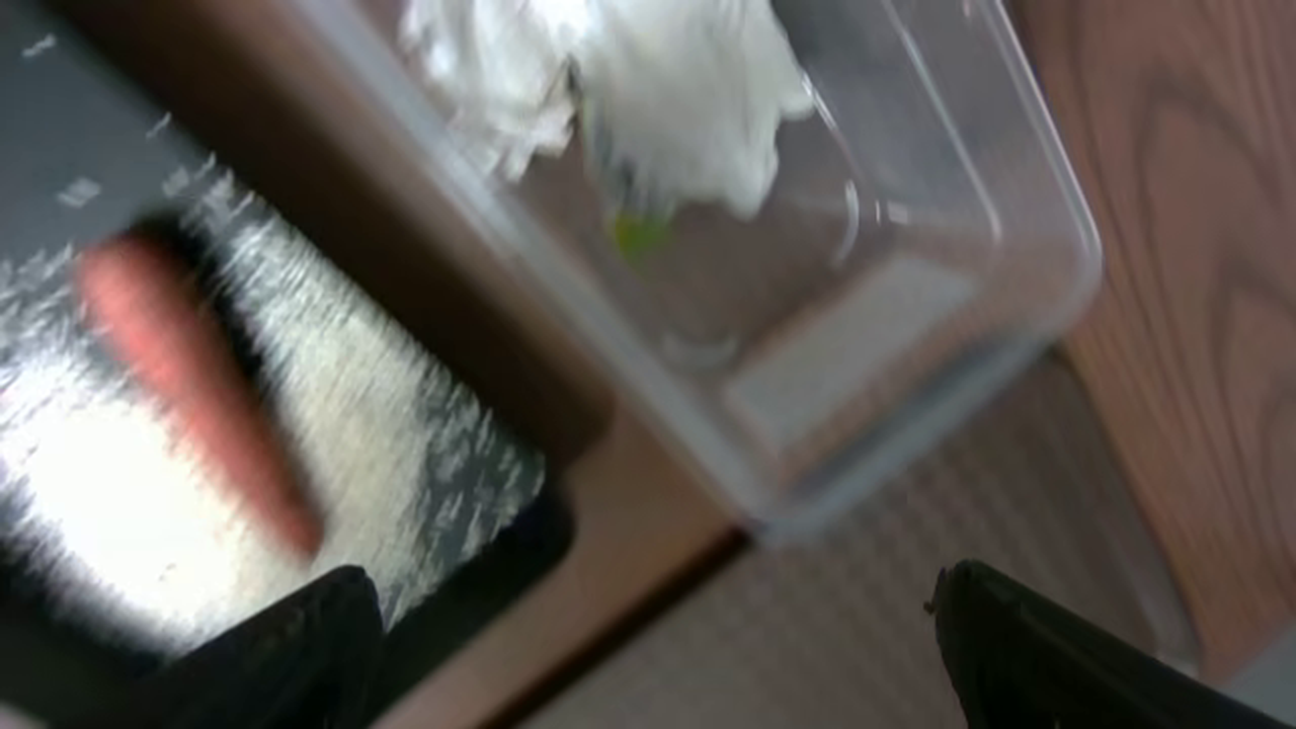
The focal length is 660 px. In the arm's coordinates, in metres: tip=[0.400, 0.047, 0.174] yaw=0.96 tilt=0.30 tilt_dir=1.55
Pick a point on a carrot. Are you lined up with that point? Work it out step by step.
Carrot: pixel (146, 306)
Spot straight below the gripper: (535, 321)
Offset right in the picture: about -0.125 m
Offset up in the picture: about 0.018 m
Picture right, in the arm's axes = (cos(yaw), sin(yaw)) = (cos(0.96), sin(0.96)) = (0.574, 0.819)
Picture up, in the arm's axes = (-sin(yaw), cos(yaw)) = (-0.819, 0.574)
Move = offset right * picture right + offset up * picture up = -0.125 * (0.574, 0.819) + 0.018 * (-0.819, 0.574) = (-0.086, -0.092) m
New position = tip + move = (0.400, 0.047) + (-0.086, -0.092) = (0.314, -0.045) m
Length of the move = sqrt((-0.086)^2 + (-0.092)^2) = 0.126 m
Lined up (within 0.02 m)? 0.126 >= 0.02, so no
